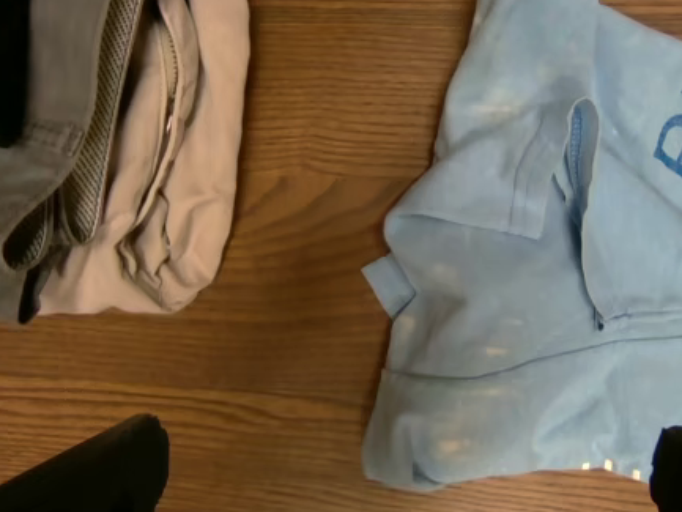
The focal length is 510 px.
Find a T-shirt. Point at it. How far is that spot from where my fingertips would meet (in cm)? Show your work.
Where the fingertips would meet: at (408, 445), depth ≈ 9.5 cm
T-shirt: at (643, 279), depth ≈ 25.1 cm
Ahead = object depth − fingertip depth = 25.1 − 9.5 = 15.6 cm
Right of the fingertips ≈ 11.4 cm
Down from the fingertips ≈ -2.6 cm
Total distance = √(ahead² + right² + down²) = √(15.6² + 11.4² + (-2.6)²) = 19.5 cm
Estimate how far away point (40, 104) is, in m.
0.19
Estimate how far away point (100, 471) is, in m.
0.08
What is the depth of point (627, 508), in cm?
27.9
